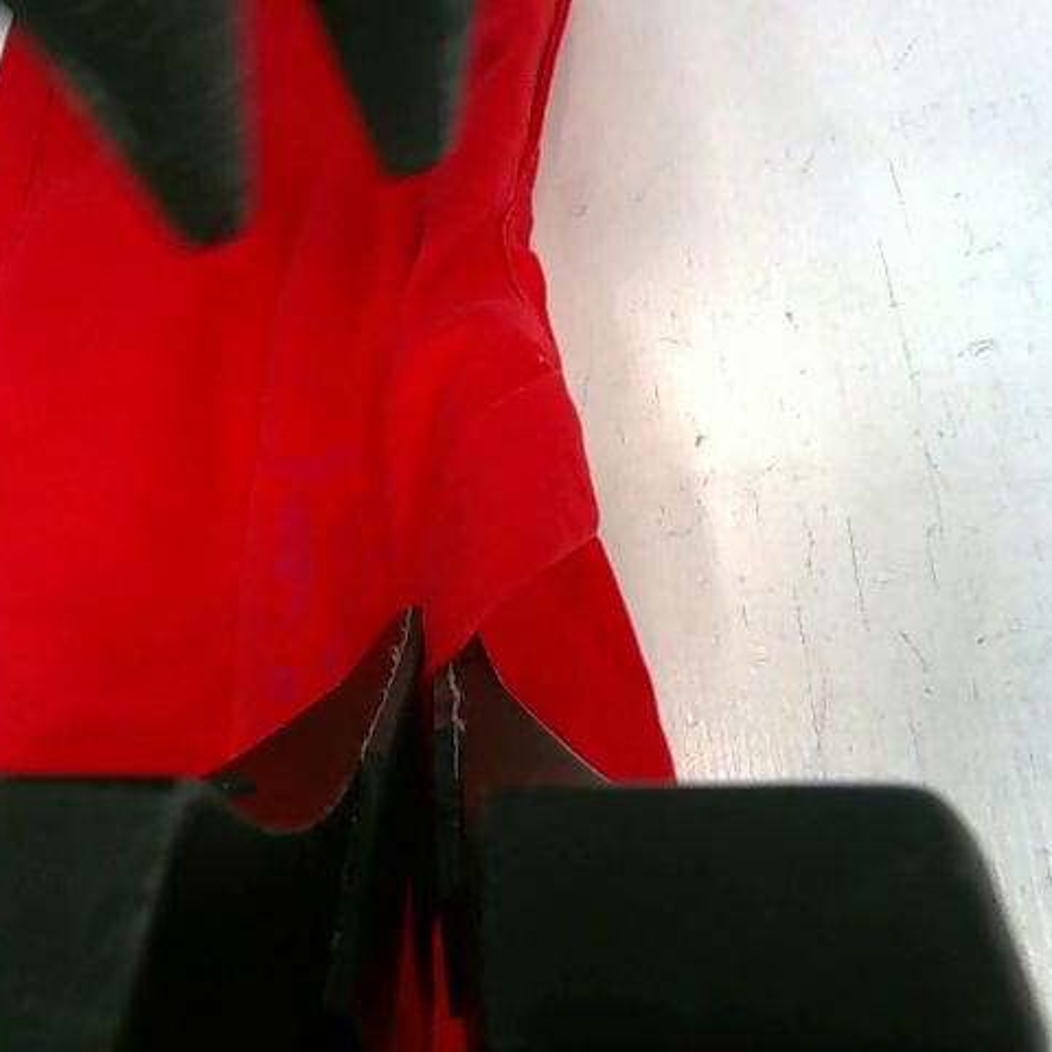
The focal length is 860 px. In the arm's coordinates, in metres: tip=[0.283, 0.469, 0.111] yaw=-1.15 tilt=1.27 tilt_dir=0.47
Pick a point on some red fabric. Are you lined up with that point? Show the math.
Red fabric: pixel (191, 465)
Spot straight below the gripper: (498, 719)
Gap right in the picture ≈ -0.085 m
Gap up in the picture ≈ 0.070 m
Picture right, in the arm's axes = (cos(yaw), sin(yaw)) = (cos(-1.15), sin(-1.15)) = (0.408, -0.913)
Picture up, in the arm's axes = (-sin(yaw), cos(yaw)) = (0.913, 0.408)
Move = gap right × picture right + gap up × picture up = -0.085 × (0.408, -0.913) + 0.070 × (0.913, 0.408) = (0.029, 0.106) m
Target = tip + move = (0.283, 0.469) + (0.029, 0.106) = (0.312, 0.575) m
Length of the move = √(0.029² + 0.106²) = 0.110 m
Lined up (within 0.02 m)? 0.110 ≥ 0.02, so no
